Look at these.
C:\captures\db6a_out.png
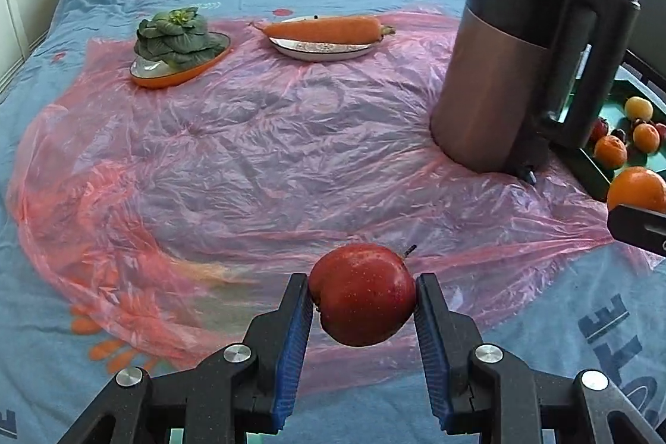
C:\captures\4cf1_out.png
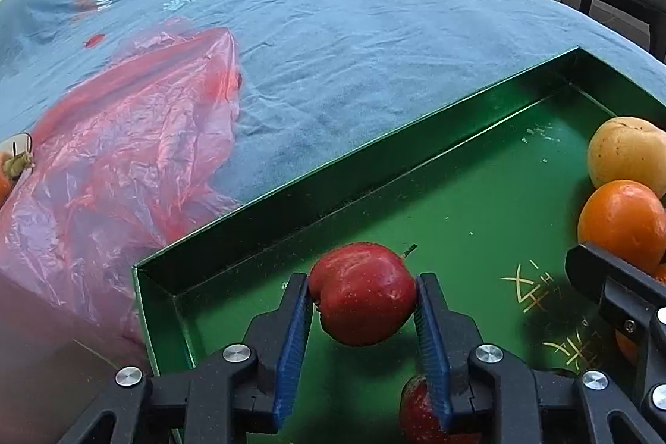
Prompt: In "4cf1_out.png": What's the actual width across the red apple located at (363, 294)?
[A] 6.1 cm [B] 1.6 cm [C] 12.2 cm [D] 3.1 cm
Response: [D]

